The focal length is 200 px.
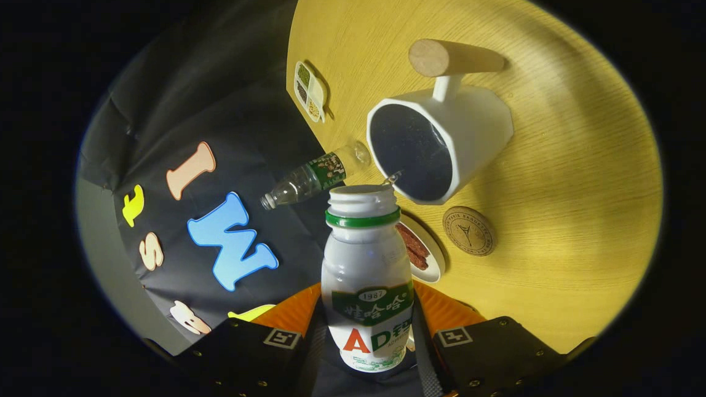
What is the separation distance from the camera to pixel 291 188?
0.328 metres

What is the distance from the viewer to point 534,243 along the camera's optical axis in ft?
0.541

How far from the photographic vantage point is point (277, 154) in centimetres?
71.5

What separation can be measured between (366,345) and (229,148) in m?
0.870

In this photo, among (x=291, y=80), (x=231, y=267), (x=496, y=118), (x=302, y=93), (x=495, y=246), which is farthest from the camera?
(x=231, y=267)

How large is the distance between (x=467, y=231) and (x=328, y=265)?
24.2cm

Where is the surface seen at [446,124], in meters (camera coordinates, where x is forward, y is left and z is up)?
(0.093, -0.049, 0.046)

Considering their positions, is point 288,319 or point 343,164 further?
point 343,164

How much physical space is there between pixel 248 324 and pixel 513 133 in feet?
0.833

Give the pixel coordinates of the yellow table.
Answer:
[575, 176]

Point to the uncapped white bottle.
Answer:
(367,281)

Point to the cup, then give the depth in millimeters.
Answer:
[446, 140], 94 millimeters

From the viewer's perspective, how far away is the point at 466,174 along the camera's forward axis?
108 millimetres

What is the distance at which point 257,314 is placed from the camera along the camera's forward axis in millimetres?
581

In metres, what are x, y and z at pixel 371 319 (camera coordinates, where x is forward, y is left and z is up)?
(0.093, -0.009, -0.078)

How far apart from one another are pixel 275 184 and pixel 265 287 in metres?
0.434

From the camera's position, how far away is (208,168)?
2.214 feet

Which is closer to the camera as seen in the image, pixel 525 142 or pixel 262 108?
pixel 525 142

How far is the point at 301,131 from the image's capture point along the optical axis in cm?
74.2

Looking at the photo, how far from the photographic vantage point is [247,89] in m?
0.708
